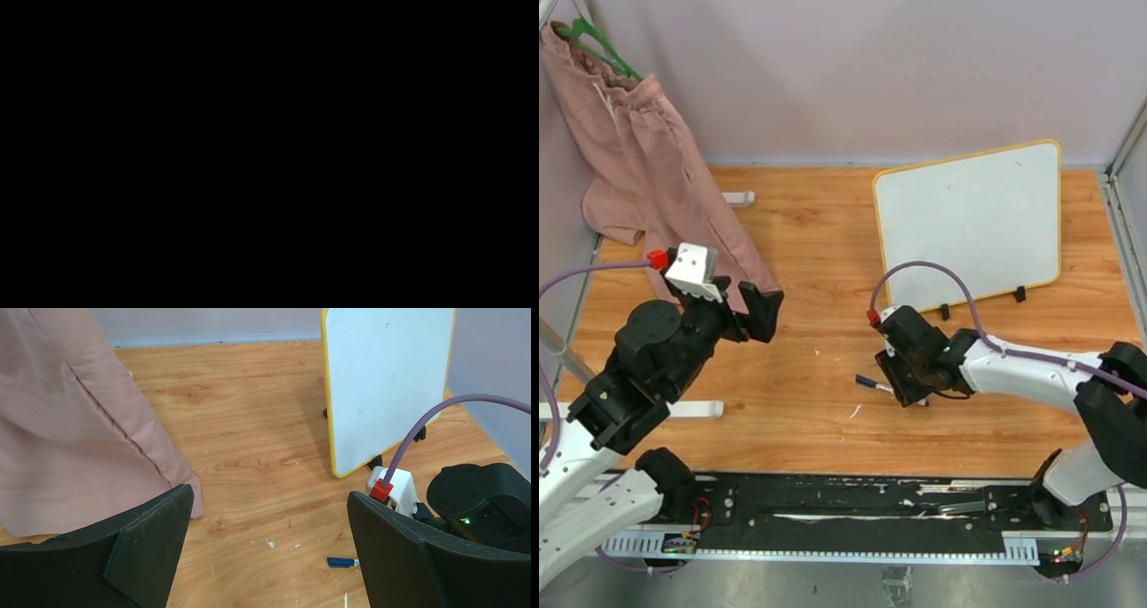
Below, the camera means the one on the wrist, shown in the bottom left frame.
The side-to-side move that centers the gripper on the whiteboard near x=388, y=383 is 7.9 in right.
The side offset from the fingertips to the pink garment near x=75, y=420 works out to 8.5 in left.
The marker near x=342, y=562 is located 12.6 in from the end effector's fingertips.
